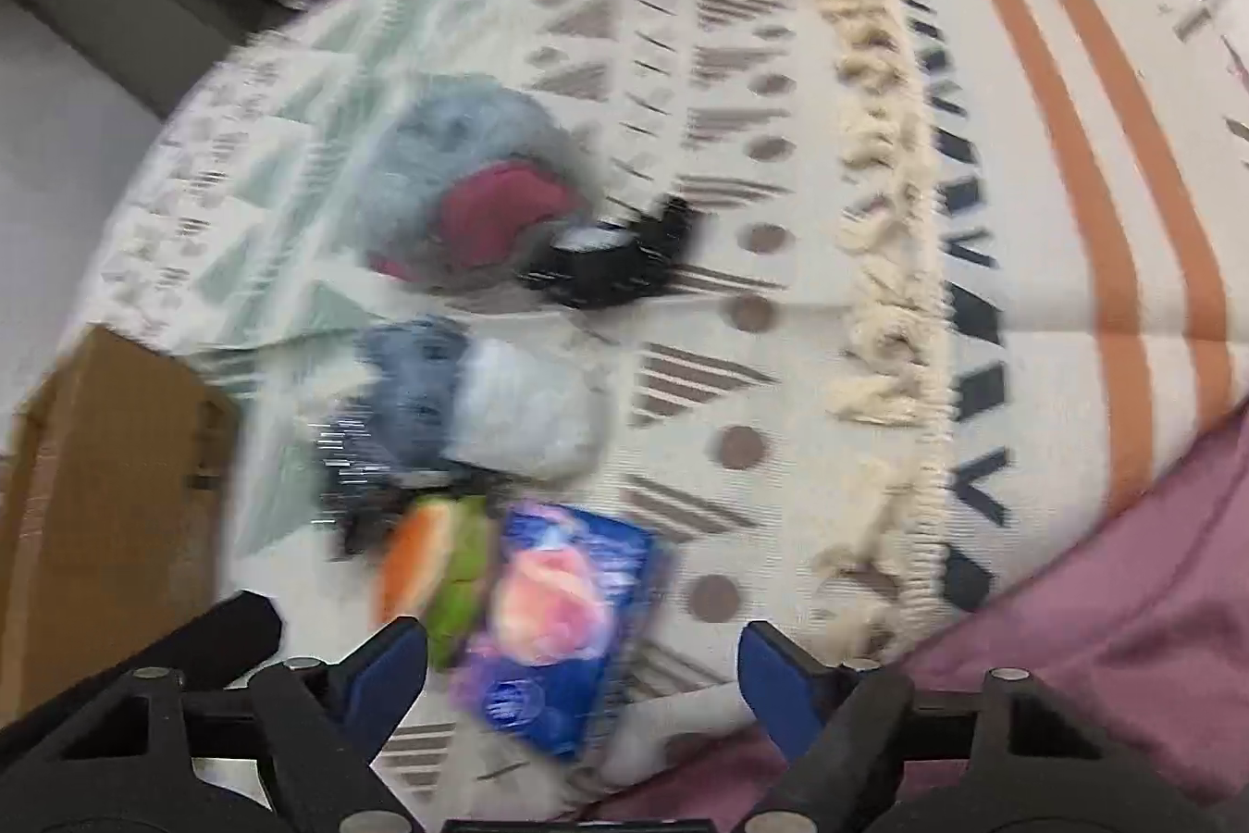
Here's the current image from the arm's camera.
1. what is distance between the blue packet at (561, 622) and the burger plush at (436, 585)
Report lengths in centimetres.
3.9 centimetres
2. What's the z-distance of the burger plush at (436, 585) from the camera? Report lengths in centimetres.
19.9 centimetres
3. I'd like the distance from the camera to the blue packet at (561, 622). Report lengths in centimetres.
19.1 centimetres
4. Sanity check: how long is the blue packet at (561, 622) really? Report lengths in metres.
0.070 metres
